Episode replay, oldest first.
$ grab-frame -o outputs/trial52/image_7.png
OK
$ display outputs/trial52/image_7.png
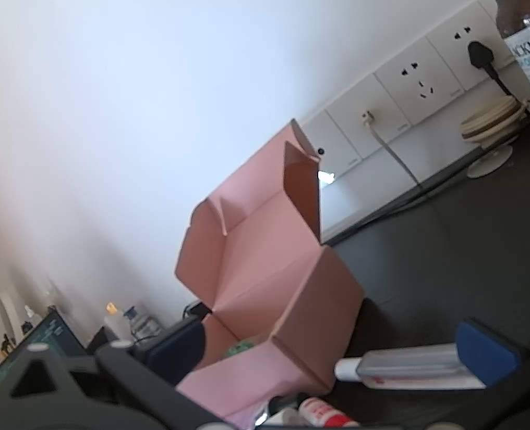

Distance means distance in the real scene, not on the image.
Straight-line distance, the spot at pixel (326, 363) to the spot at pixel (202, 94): 19.1 inches.
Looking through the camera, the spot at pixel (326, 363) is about 9.6 inches away.
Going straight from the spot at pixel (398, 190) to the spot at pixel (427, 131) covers 3.7 inches.
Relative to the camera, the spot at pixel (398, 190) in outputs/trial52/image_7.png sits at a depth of 20.4 inches.
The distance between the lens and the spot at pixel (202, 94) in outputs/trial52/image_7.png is 23.7 inches.
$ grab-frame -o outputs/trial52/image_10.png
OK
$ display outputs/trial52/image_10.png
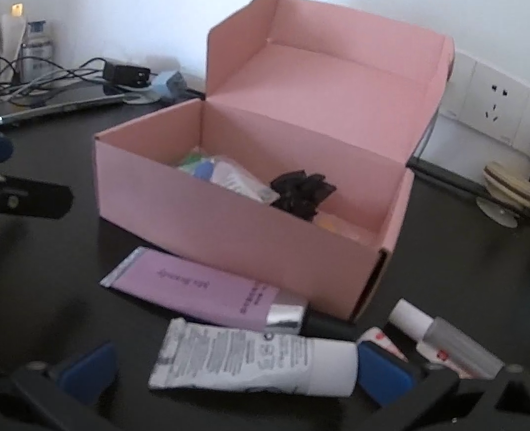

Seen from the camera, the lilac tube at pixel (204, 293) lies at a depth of 6.9 inches.
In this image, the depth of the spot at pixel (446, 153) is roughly 18.1 inches.
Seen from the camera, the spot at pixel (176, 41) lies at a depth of 20.8 inches.
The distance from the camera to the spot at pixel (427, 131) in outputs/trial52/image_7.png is 18.5 inches.
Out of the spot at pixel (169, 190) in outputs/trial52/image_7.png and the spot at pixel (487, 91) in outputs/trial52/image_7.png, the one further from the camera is the spot at pixel (169, 190) in outputs/trial52/image_7.png.
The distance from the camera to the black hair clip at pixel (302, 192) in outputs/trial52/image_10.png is 9.3 inches.
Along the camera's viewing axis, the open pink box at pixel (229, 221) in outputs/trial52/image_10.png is 7.0 inches out.
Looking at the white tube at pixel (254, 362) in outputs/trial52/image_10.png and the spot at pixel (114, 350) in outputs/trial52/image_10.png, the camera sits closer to the spot at pixel (114, 350) in outputs/trial52/image_10.png.
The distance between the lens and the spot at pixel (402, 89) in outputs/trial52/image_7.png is 18.2 inches.
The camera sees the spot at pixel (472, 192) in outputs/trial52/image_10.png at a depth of 15.6 inches.
